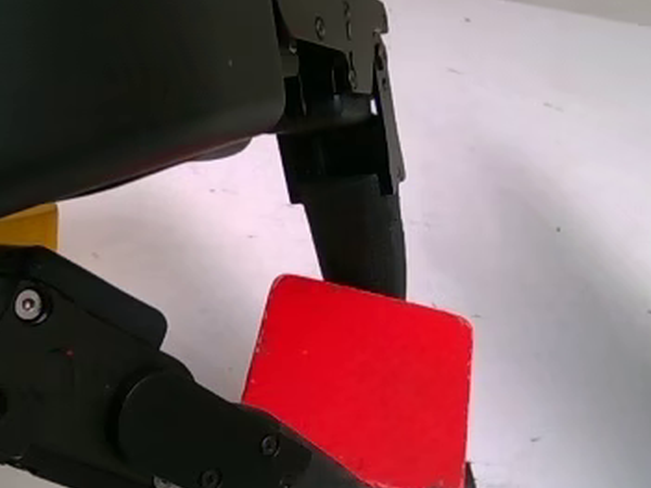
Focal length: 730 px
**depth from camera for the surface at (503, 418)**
23.4 centimeters

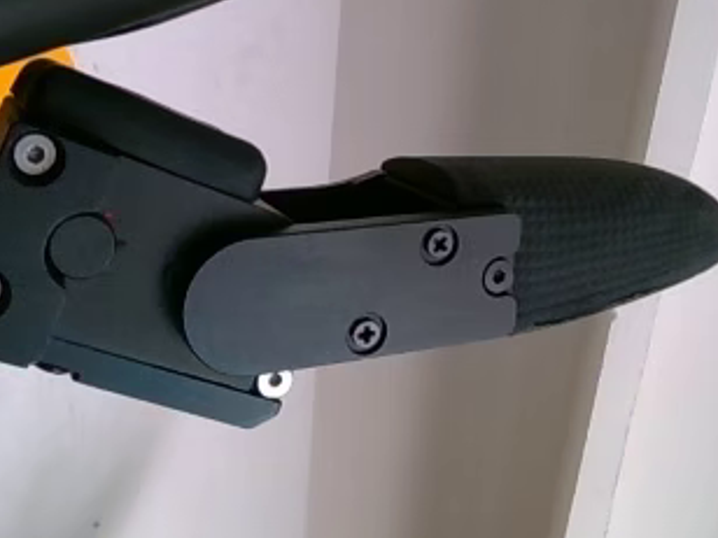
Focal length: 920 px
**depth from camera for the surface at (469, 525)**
72.7 centimeters

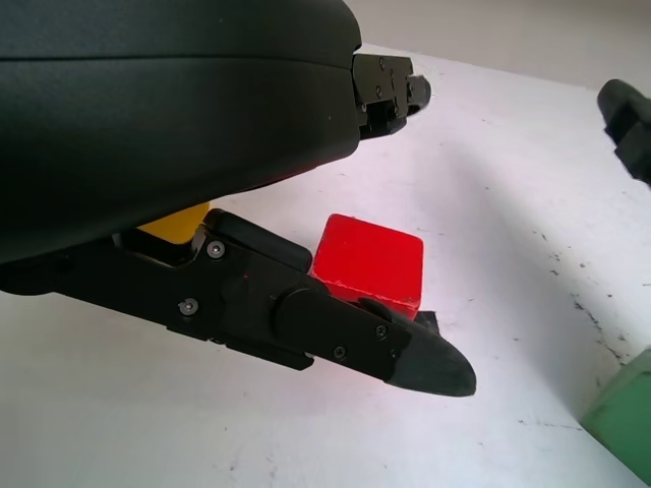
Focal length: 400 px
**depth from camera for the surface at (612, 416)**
16.5 centimeters

